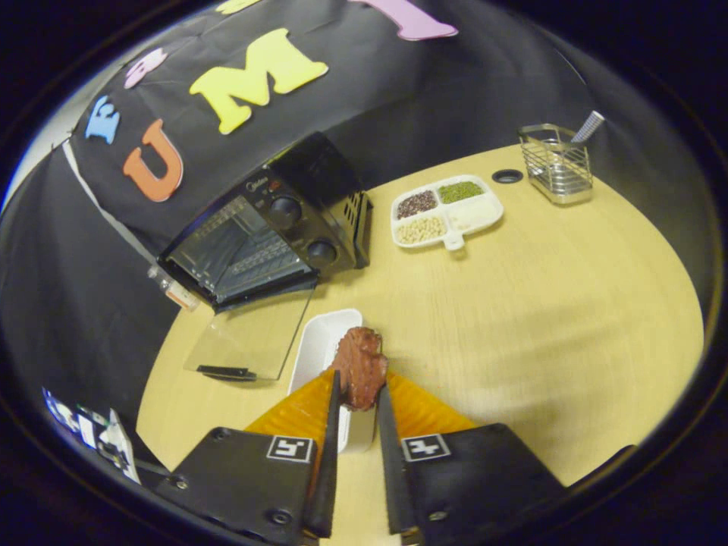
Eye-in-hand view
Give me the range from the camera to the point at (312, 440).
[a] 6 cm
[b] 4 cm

a

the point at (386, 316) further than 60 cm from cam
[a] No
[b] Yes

a

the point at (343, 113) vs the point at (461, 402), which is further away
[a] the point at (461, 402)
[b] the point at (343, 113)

b

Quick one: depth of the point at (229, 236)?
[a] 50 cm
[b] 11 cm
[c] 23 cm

a

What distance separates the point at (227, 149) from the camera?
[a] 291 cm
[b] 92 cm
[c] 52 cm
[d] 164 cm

c

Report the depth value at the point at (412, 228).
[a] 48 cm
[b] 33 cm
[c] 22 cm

b

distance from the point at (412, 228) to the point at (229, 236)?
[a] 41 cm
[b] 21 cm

a

